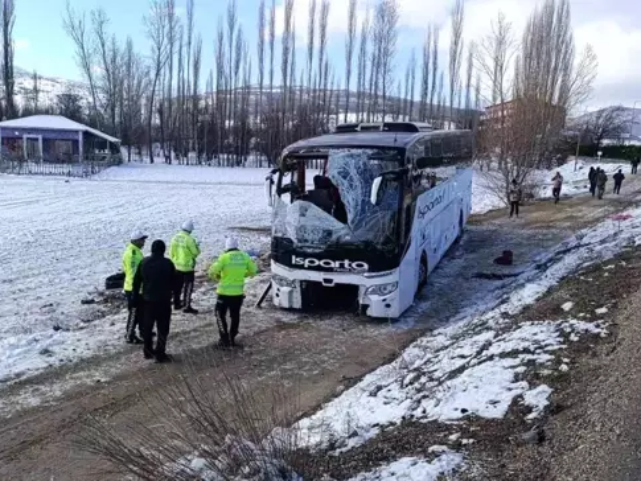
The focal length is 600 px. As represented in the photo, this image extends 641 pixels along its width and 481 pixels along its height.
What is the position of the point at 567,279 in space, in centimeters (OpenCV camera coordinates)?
(481, 76, 1186)

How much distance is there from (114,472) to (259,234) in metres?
16.7

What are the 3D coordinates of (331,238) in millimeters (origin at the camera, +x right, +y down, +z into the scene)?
(191, -37, 11047)

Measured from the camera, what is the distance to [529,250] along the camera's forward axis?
728 inches

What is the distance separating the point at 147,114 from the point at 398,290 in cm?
6799

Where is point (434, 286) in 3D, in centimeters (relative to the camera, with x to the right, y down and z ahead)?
(264, 106, 1407)

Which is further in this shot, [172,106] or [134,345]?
[172,106]

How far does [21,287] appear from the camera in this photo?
12688 millimetres

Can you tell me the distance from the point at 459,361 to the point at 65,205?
2371cm

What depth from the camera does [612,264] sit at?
1201cm

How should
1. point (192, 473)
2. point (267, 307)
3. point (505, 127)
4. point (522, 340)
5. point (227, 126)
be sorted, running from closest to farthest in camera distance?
point (192, 473) < point (522, 340) < point (267, 307) < point (505, 127) < point (227, 126)

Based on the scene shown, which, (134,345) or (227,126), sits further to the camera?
(227,126)

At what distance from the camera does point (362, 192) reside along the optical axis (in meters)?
11.1

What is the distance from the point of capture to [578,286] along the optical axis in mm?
10644

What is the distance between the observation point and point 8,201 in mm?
27315

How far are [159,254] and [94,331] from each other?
7.32ft

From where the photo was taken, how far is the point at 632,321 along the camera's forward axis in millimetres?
7251

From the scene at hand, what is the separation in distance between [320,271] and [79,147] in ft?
157

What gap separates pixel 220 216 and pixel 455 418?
2112cm

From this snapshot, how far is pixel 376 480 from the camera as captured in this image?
13.7 ft

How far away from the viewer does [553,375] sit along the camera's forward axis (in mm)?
5929

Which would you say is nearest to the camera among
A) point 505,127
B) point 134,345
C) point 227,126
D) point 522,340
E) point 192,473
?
point 192,473

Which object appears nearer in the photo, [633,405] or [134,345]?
[633,405]
